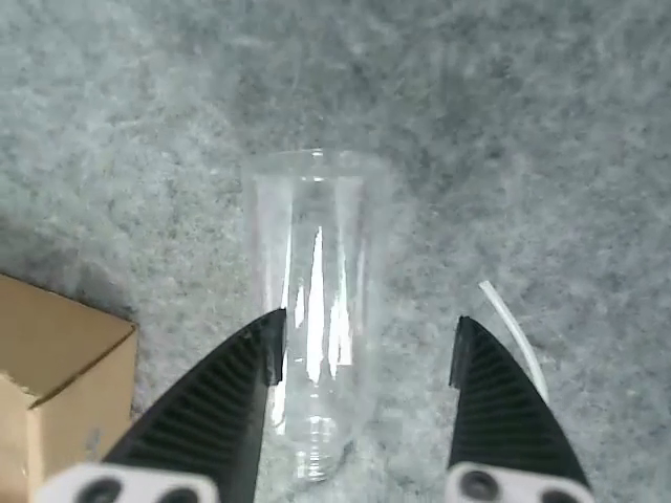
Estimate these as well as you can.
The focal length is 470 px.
[request] depth of the surface at 34,56
(in inches) Tell me briefly.
[reply] 6.4 inches.
[request] Range to the surface at 441,158? (in inches) Answer in a sentence.
[reply] That's 5.7 inches.
[request] What's farther from the viewpoint: the surface at 560,255 or the surface at 184,297? Answer in a sentence.
[reply] The farther one is the surface at 184,297.
[request] Estimate the distance that separates the surface at 184,297 and the surface at 198,254. (in inches) Answer in a sentence.
[reply] My estimate is 0.8 inches.
[request] What is the distance between the camera and the surface at 198,254? (in inches) Tell me briefly.
[reply] Maybe 7.0 inches.
